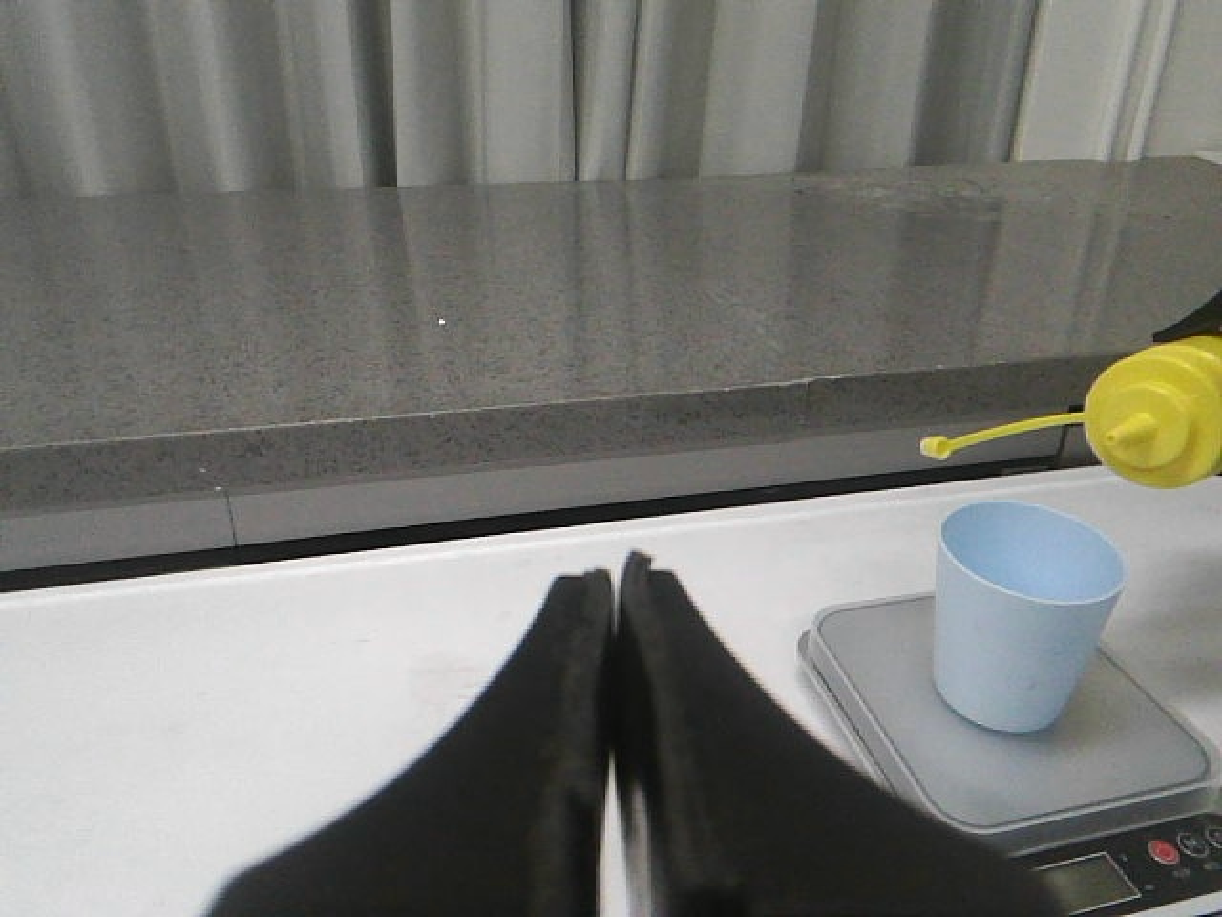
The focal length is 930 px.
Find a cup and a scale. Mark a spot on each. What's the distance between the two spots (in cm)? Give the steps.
Cup: pixel (1024, 610), depth ≈ 37.4 cm
Scale: pixel (1100, 797), depth ≈ 38.9 cm
Difference across the image ≈ 8.8 cm
Depth difference = 38.9 − 37.4 = 1.5 cm
Total distance = √(difference across the image² + depth difference²) = √(8.8² + 1.5²) = 8.9 cm
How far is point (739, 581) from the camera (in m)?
0.581
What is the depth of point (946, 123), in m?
1.259
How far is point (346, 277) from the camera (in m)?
0.806
